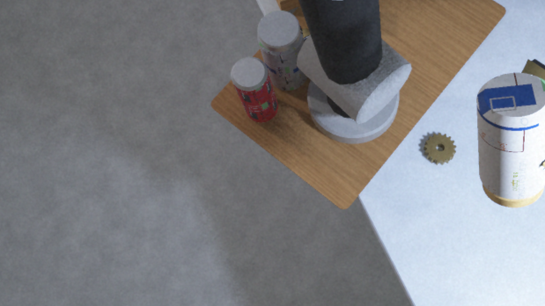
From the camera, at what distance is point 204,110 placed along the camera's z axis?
1.715m

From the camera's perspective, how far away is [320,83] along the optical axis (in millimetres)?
787

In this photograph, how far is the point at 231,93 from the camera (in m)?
0.953

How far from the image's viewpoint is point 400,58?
2.485 ft

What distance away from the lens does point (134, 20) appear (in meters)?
1.840

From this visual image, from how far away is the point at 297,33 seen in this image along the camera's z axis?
805 mm

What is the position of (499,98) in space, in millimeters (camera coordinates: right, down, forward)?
(185, -44, 457)

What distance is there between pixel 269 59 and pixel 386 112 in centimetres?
19.6

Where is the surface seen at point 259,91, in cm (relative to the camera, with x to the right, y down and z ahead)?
(-1.8, -8.7, 81.8)

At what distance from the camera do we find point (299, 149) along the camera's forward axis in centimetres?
90.8

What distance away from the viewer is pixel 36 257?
1641 millimetres

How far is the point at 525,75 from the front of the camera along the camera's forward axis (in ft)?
1.526

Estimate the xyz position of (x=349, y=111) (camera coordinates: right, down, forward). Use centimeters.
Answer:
(10.5, -5.7, 77.1)
